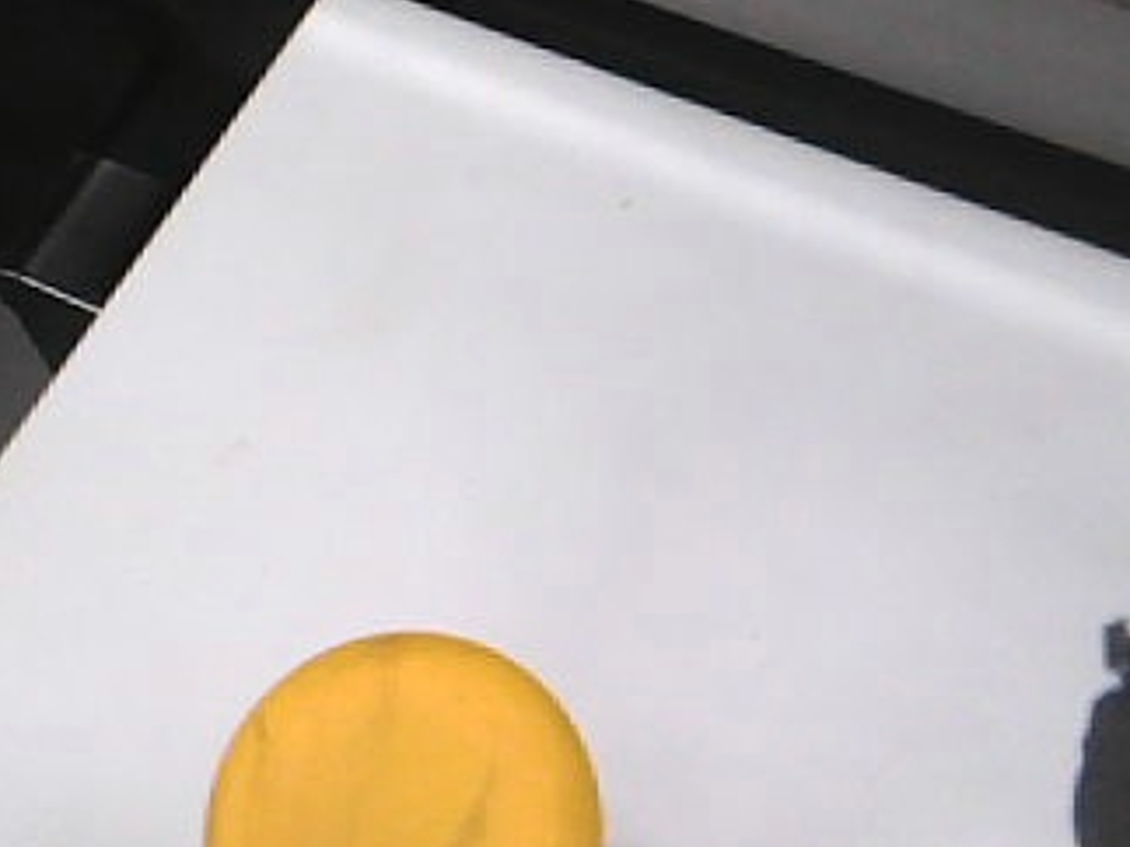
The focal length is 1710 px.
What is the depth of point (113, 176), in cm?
44.5
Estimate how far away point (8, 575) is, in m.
0.256
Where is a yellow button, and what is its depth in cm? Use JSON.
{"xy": [404, 820], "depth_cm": 16.2}
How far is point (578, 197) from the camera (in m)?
0.282
